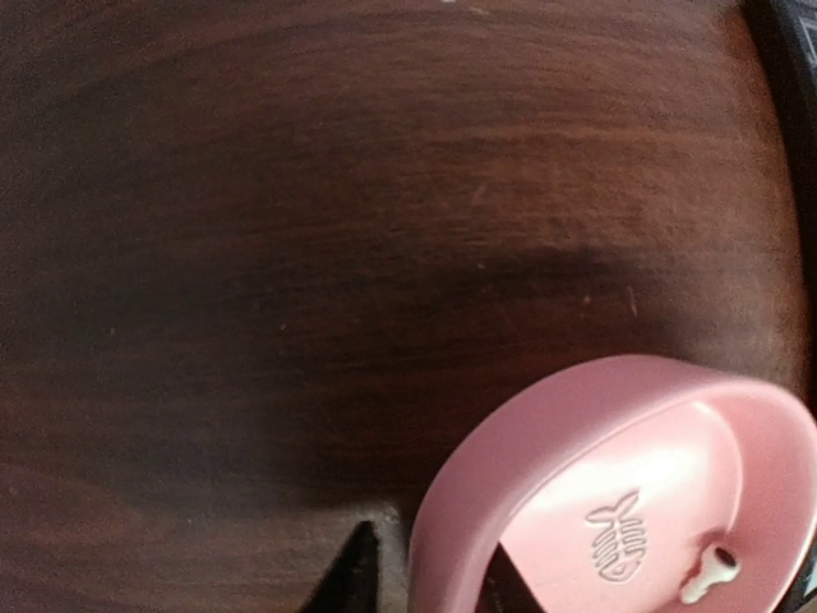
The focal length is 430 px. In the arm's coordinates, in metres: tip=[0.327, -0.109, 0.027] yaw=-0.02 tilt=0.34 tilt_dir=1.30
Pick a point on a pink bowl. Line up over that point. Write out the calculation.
Pink bowl: pixel (628, 462)
Where the gripper would land: (423, 534)
Error right in the picture ≈ 0.058 m
Error up in the picture ≈ 0.012 m
Picture right, in the arm's axes = (cos(yaw), sin(yaw)) = (cos(-0.02), sin(-0.02)) = (1.000, -0.020)
Picture up, in the arm's axes = (-sin(yaw), cos(yaw)) = (0.020, 1.000)
Move = error right × picture right + error up × picture up = 0.058 × (1.000, -0.020) + 0.012 × (0.020, 1.000) = (0.058, 0.011) m
Target = tip + move = (0.327, -0.109) + (0.058, 0.011) = (0.385, -0.098) m
Length of the move = √(0.058² + 0.011²) = 0.059 m
Lined up before the move (within 0.02 m)? 0.059 ≥ 0.02, so no
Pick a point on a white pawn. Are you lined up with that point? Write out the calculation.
White pawn: pixel (719, 565)
Where the gripper would land: (423, 534)
Error right in the picture ≈ 0.104 m
Error up in the picture ≈ -0.034 m
Picture right, in the arm's axes = (cos(yaw), sin(yaw)) = (cos(-0.02), sin(-0.02)) = (1.000, -0.020)
Picture up, in the arm's axes = (-sin(yaw), cos(yaw)) = (0.020, 1.000)
Move = error right × picture right + error up × picture up = 0.104 × (1.000, -0.020) + (-0.034) × (0.020, 1.000) = (0.103, -0.036) m
Target = tip + move = (0.327, -0.109) + (0.103, -0.036) = (0.430, -0.145) m
Length of the move = √(0.103² + (-0.036)²) = 0.109 m
Lined up (within 0.02 m)? 0.109 ≥ 0.02, so no
